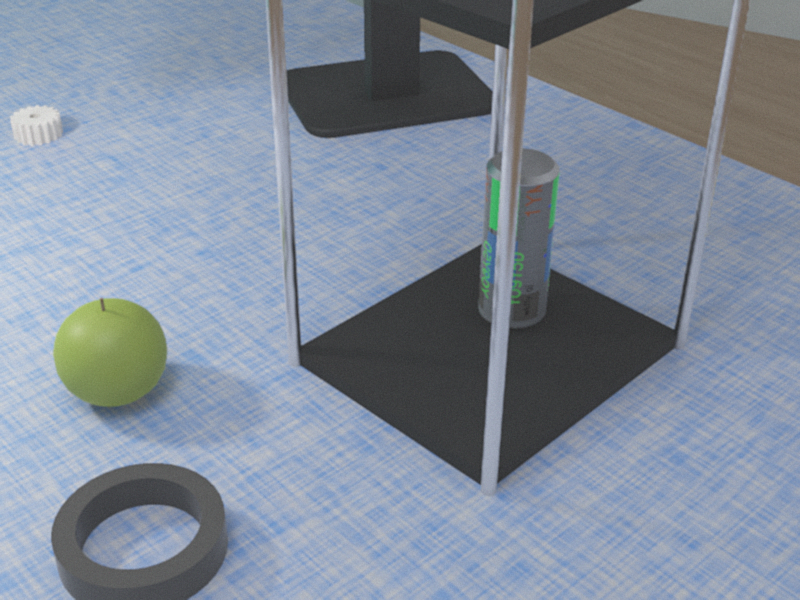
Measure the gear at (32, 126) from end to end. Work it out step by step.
Real span ≈ 4.7 cm
Endpoints: (12, 129), (60, 122)
Span in the image = √((60 - 12)² + (129 - 122)²) = 49 px
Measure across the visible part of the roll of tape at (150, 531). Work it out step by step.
Real span ≈ 10.6 cm
Endpoints: (51, 531), (226, 531)
Span in the image = 226 - 51 = 175 px
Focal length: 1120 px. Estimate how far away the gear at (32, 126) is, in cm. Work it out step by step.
Depth = focal length · real span / span in the image = 1120 · 4.7 / 49 = 107.4 cm
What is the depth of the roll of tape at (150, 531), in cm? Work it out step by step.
Depth = focal length · real span / span in the image = 1120 · 10.6 / 175 = 67.8 cm
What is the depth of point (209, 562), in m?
0.67
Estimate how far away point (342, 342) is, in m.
0.85
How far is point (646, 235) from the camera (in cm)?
101.0
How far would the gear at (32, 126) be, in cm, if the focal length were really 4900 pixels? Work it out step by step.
Depth = focal length · real span / span in the image = 4900 · 4.7 / 49 = 470.0 cm
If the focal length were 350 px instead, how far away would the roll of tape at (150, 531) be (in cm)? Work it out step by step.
Depth = focal length · real span / span in the image = 350 · 10.6 / 175 = 21.2 cm
